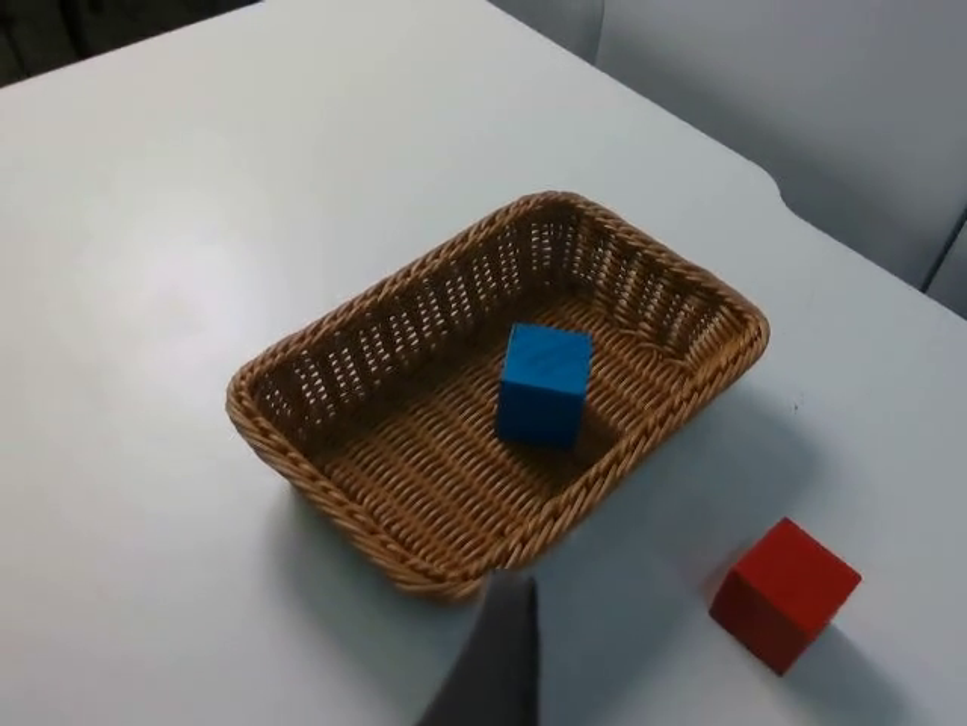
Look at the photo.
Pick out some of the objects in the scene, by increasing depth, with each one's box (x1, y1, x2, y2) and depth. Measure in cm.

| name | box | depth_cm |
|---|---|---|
| red cube | [710, 519, 861, 675] | 46.4 |
| blue cube | [496, 324, 592, 448] | 52.9 |
| brown wicker basket | [227, 192, 769, 600] | 57.8 |

